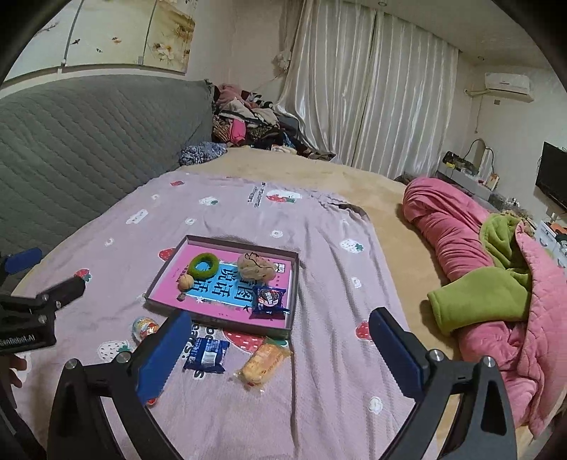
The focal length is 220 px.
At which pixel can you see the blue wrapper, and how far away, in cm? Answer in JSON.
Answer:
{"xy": [207, 354], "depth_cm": 30.7}

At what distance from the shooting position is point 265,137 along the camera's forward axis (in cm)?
176.1

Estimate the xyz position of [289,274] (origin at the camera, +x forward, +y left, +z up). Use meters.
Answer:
(0.518, -0.019, -0.064)

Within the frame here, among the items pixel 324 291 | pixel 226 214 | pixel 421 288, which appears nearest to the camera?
pixel 324 291

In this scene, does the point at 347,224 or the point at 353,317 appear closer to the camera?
the point at 353,317

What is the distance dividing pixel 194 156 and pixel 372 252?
1137 millimetres

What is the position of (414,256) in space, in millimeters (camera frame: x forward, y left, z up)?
(658, -466, -30)

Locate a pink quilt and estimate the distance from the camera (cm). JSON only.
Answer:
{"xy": [461, 230], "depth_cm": 58.1}

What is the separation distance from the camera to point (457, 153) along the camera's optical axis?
213.5 cm

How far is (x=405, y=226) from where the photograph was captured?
82.9 cm

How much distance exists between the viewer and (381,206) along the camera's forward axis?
967 mm

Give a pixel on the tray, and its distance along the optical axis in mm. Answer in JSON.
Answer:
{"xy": [269, 329], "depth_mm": 370}

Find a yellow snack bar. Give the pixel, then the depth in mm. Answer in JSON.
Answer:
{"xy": [264, 361], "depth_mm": 308}

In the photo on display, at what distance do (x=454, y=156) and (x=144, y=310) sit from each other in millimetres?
3485

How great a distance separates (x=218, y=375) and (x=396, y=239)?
722mm

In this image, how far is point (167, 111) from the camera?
3.157ft

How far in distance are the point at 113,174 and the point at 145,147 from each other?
262 millimetres

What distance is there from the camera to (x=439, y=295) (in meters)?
0.431

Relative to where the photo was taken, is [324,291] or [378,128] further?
[378,128]

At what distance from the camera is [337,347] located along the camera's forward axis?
14.28 inches

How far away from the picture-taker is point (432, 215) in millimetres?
707

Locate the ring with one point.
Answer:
(204, 265)
